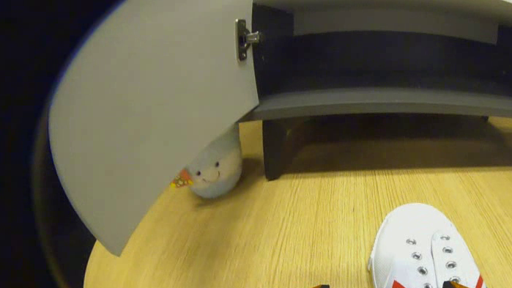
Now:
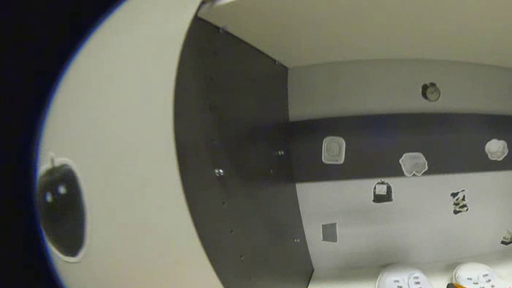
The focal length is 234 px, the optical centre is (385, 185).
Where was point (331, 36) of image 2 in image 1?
out of view
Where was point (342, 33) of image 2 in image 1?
out of view
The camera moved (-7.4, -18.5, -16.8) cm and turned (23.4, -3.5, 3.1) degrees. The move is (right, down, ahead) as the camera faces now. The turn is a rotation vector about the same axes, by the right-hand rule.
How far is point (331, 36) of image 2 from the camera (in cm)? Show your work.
In image 1: out of view, so can't triangulate
Depth ≈ 23.6 cm
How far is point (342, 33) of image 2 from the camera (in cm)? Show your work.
In image 1: out of view, so can't triangulate
Depth ≈ 23.2 cm
